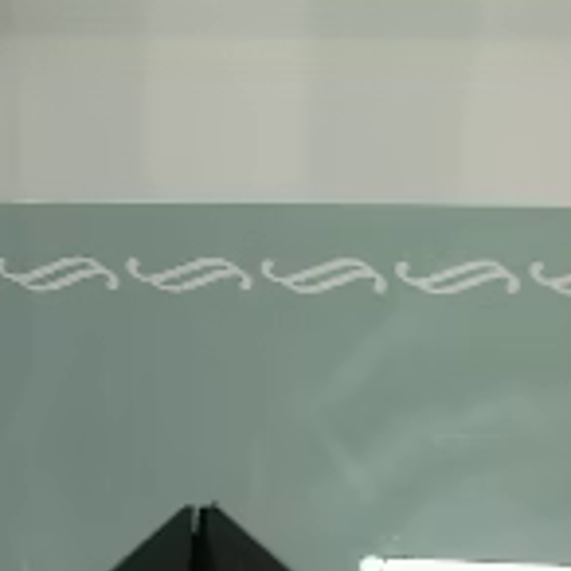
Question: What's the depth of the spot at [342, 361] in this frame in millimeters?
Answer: Around 259 millimetres.

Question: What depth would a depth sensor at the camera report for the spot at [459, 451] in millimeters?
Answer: Around 272 millimetres.

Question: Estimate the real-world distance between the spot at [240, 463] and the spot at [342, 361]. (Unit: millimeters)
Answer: Around 43 millimetres.

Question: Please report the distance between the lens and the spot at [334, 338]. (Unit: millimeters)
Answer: Around 256 millimetres.

